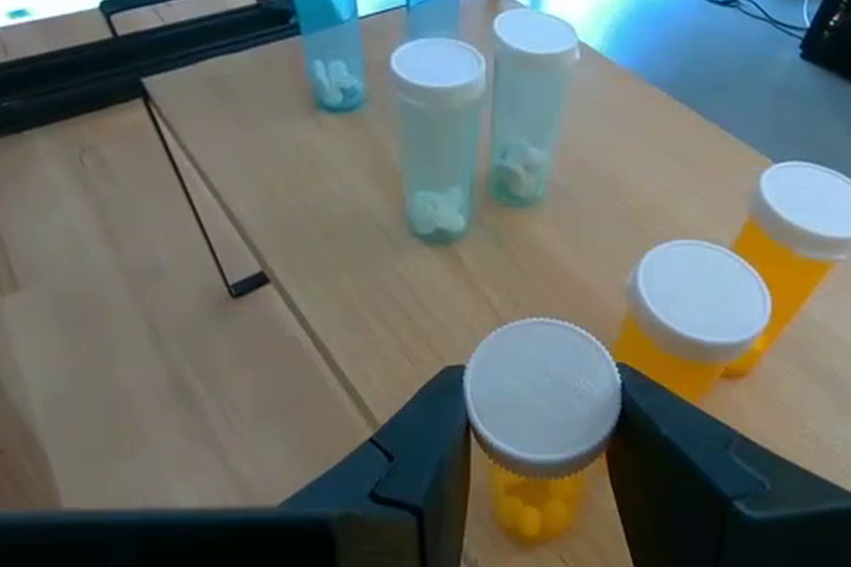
Input: Which of the orange pill bottle located at (814, 216) or the ribbed white cap located at (700, 304) survives longer if the picture is cropped downward from its top?
Output: the ribbed white cap
Input: Would cropping away the right half of this picture keep the ribbed white cap located at (700, 304) in view?
Output: no
